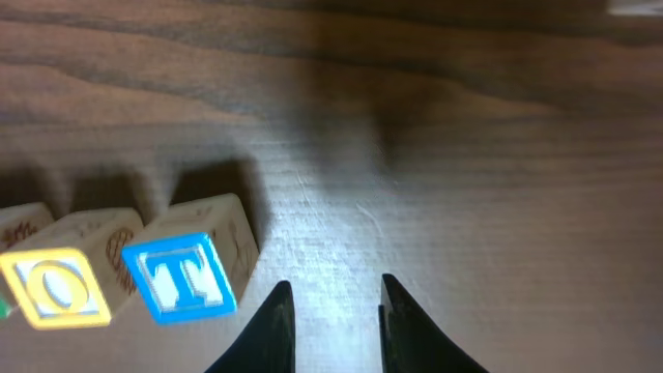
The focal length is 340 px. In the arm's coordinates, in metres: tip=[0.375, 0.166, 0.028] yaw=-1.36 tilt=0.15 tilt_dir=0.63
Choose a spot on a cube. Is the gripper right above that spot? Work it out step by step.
Cube: at (26, 218)
Going straight down, the gripper lands at: (334, 246)
Gap right in the image ≈ -0.115 m
Gap up in the image ≈ 0.012 m
Image right, in the arm's axes = (cos(yaw), sin(yaw)) = (cos(-1.36), sin(-1.36)) = (0.209, -0.978)
Image up, in the arm's axes = (-sin(yaw), cos(yaw)) = (0.978, 0.209)
Move = gap right × image right + gap up × image up = -0.115 × (0.209, -0.978) + 0.012 × (0.978, 0.209) = (-0.012, 0.115) m
Target = tip + move = (0.375, 0.166) + (-0.012, 0.115) = (0.363, 0.281) m
Distance to move = √((-0.012)² + 0.115²) = 0.116 m
Lined up (within 0.02 m)? 0.116 ≥ 0.02, so no
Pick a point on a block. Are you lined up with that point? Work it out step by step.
Block: at (190, 257)
Going straight down, the gripper lands at: (334, 246)
Gap right in the image ≈ -0.043 m
Gap up in the image ≈ 0.010 m (measured in the arm's xy plane; from this camera angle, the point appears below the landing spot)
Image right, in the arm's axes = (cos(yaw), sin(yaw)) = (cos(-1.36), sin(-1.36)) = (0.209, -0.978)
Image up, in the arm's axes = (-sin(yaw), cos(yaw)) = (0.978, 0.209)
Move = gap right × image right + gap up × image up = -0.043 × (0.209, -0.978) + 0.010 × (0.978, 0.209) = (0.001, 0.044) m
Target = tip + move = (0.375, 0.166) + (0.001, 0.044) = (0.376, 0.210) m
Distance to move = √(0.001² + 0.044²) = 0.044 m
Lined up (within 0.02 m)? 0.044 ≥ 0.02, so no
